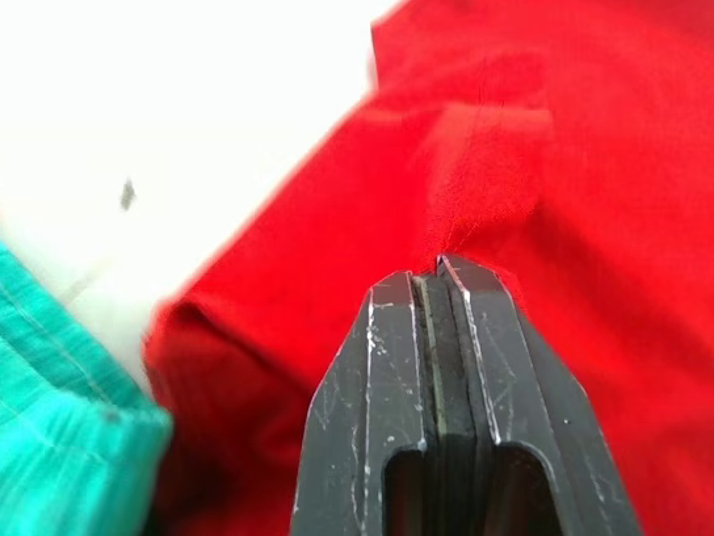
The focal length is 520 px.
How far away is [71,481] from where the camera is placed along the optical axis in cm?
8.2

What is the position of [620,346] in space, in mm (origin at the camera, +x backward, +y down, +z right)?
(-119, 18, 62)

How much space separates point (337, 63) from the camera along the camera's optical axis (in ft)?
0.708

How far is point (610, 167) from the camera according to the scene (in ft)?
0.490

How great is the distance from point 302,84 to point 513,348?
0.171 metres

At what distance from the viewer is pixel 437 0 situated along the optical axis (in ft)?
0.677

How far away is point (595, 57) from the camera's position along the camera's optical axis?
183mm

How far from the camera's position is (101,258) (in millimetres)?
155

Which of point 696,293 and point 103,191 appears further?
point 103,191

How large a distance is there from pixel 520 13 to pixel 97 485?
0.677 ft

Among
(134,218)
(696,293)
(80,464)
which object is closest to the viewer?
(80,464)

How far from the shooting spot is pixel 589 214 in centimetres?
13.7

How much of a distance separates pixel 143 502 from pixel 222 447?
16mm

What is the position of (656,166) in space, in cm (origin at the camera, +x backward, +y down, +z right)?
(-15.1, -3.1, 9.1)

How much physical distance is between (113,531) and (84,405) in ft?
0.068

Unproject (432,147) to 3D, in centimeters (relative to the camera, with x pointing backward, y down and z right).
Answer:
(-12.9, -3.0, 1.9)

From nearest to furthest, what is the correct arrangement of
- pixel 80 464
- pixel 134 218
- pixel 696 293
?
pixel 80 464 < pixel 696 293 < pixel 134 218

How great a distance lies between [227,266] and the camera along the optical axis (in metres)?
0.121

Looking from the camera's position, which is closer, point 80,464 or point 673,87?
point 80,464

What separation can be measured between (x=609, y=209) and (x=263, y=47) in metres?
0.161

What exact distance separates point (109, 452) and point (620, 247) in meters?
0.123

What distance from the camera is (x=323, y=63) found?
216mm

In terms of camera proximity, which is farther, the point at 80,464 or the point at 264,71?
the point at 264,71
